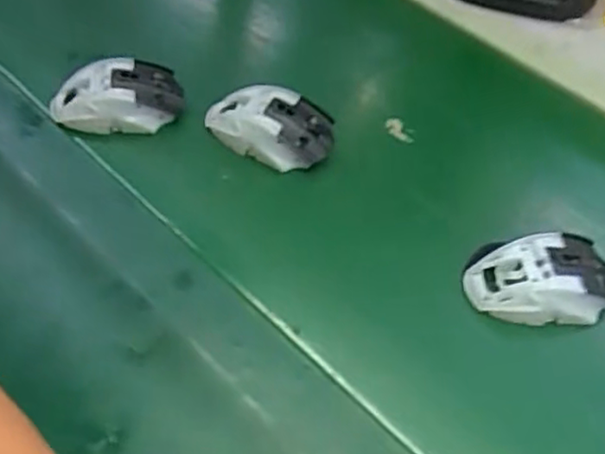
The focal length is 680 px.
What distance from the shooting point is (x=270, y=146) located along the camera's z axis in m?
0.577

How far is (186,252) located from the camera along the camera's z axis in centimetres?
52.3

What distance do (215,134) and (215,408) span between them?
244mm

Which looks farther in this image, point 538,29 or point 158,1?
point 158,1

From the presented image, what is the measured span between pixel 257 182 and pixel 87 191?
14.4 centimetres

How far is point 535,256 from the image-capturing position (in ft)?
1.679

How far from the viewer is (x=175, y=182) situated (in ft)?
1.938

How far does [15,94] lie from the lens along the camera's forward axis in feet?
1.987

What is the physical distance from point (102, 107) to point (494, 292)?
0.355 meters

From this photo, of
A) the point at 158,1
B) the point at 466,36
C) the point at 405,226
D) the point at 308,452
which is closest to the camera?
the point at 308,452

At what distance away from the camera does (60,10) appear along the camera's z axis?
0.938m

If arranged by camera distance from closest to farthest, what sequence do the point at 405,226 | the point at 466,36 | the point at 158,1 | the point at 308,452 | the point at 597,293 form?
the point at 308,452 < the point at 597,293 < the point at 405,226 < the point at 466,36 < the point at 158,1

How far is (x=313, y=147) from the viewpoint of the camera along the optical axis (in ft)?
1.925

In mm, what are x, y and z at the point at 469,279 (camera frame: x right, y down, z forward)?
(130, 41, 529)

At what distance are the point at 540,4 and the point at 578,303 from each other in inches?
14.65

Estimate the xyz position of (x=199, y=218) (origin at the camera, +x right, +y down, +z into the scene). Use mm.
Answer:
(-89, -7, 579)

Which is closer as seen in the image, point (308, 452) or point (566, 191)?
point (308, 452)

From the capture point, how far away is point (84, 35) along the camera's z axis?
0.938 meters

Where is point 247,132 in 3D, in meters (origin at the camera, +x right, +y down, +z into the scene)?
(-0.047, -0.080, 0.576)

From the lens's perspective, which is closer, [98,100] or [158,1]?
[98,100]

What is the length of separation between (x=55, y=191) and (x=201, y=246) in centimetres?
13.1

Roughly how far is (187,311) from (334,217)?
0.153 meters

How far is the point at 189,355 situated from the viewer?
485mm
